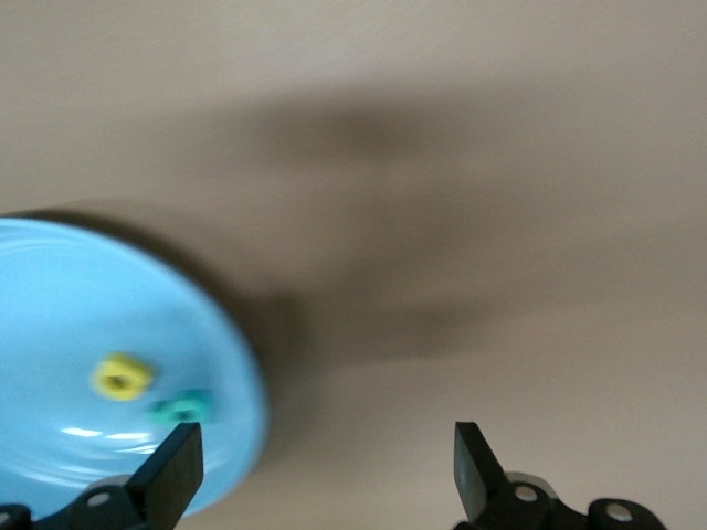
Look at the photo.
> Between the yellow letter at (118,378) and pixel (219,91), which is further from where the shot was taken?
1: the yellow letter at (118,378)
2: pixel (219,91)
1: the yellow letter at (118,378)
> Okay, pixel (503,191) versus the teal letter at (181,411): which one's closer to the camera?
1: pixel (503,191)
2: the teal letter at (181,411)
1: pixel (503,191)
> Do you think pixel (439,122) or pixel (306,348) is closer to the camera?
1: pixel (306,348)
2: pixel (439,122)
2: pixel (439,122)
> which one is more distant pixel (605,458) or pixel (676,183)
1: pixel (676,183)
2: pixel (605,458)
2: pixel (605,458)
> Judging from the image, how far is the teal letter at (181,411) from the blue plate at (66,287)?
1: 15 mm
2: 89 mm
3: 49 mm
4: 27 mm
2: 89 mm
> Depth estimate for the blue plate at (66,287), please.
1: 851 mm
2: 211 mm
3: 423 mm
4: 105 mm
2: 211 mm
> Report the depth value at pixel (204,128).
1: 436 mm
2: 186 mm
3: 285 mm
2: 186 mm
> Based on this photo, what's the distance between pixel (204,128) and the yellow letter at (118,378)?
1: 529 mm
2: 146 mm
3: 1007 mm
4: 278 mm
2: 146 mm
